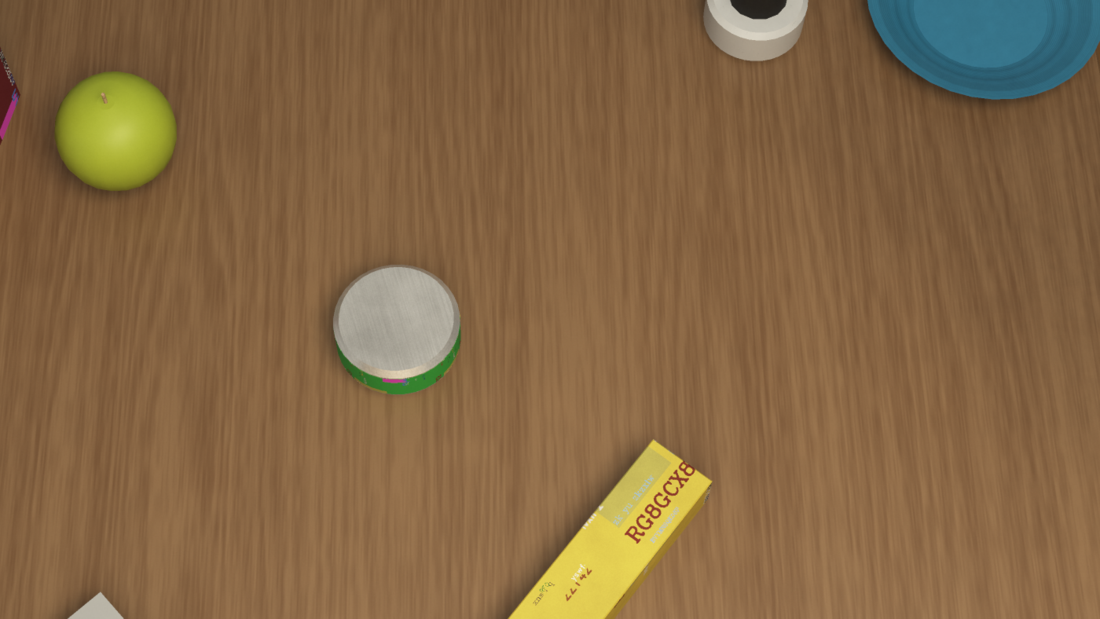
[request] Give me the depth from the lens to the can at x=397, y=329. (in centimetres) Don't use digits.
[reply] one hundred twenty-nine centimetres
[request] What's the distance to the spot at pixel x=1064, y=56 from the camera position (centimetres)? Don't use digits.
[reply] one hundred forty-two centimetres
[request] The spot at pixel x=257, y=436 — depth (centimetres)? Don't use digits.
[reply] one hundred twenty-nine centimetres
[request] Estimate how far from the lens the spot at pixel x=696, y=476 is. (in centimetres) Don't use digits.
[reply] one hundred twenty-five centimetres
